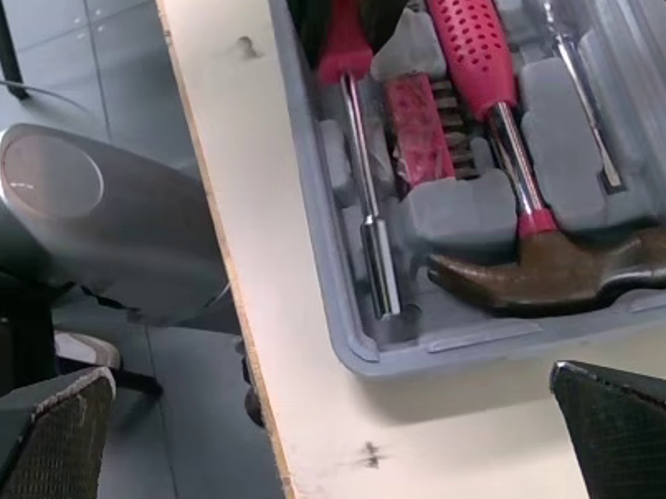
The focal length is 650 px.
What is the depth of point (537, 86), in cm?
22.8
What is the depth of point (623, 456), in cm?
8.4
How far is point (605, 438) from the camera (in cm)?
8.9
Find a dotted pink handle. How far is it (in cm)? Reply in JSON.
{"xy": [466, 20], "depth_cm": 23.8}
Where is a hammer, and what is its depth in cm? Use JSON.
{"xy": [559, 276], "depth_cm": 20.2}
